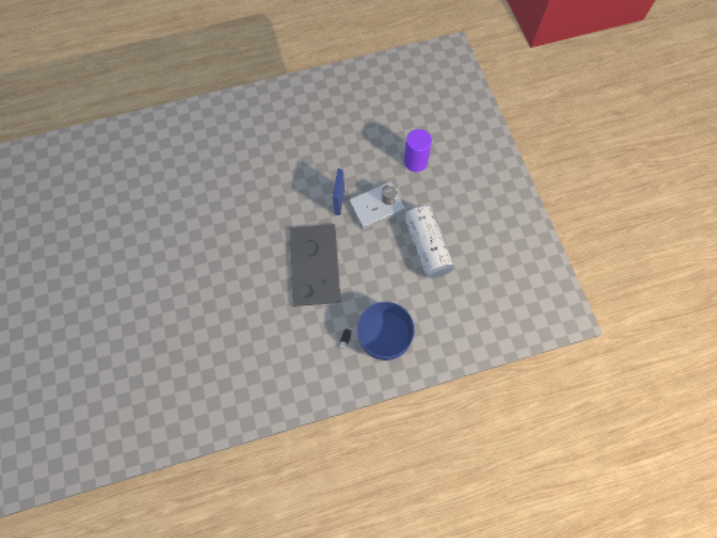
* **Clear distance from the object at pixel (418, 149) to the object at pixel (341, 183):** 13 centimeters
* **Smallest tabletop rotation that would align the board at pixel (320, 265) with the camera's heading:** 1°
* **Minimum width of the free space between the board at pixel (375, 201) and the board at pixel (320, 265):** 5 centimeters
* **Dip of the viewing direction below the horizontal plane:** 70°
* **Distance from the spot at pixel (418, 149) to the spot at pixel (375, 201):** 13 centimeters
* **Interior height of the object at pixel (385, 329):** 5 centimeters
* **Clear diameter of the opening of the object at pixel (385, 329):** 9 centimeters
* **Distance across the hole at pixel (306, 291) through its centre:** 3 centimeters
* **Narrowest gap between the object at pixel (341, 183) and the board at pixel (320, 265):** 2 centimeters
